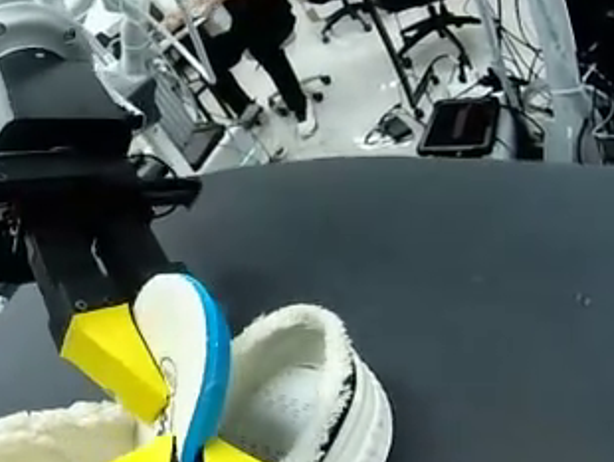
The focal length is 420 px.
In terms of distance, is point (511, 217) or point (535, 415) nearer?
point (535, 415)

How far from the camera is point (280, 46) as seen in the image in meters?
2.022

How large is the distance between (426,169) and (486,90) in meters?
0.978

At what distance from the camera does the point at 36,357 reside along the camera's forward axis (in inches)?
12.42

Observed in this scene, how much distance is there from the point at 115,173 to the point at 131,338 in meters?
0.075

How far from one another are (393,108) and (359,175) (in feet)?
5.885

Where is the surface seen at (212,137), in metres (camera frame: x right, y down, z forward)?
(-0.396, -0.414, 1.780)

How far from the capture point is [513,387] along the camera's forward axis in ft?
0.486

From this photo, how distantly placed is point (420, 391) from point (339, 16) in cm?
366.1

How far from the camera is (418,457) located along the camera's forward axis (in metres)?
0.144

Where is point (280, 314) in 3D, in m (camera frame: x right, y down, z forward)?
(-0.010, 0.033, 0.166)

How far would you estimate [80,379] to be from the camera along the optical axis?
26.4cm

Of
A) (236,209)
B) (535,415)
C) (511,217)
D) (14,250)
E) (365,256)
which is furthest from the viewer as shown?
(236,209)

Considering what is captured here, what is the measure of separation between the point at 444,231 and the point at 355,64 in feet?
8.794

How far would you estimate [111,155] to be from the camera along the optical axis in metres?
0.170

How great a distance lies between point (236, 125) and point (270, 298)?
1.717 m

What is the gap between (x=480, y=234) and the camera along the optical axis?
214mm

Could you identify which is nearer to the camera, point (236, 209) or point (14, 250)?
point (14, 250)

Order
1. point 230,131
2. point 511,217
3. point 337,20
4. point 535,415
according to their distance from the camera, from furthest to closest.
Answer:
point 337,20 > point 230,131 > point 511,217 > point 535,415

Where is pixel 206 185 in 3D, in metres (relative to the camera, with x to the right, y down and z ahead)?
(-0.097, -0.046, 0.402)

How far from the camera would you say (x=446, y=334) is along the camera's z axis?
18.1 centimetres

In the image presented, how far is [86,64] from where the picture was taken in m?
0.190

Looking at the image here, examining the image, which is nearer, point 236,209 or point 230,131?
point 236,209
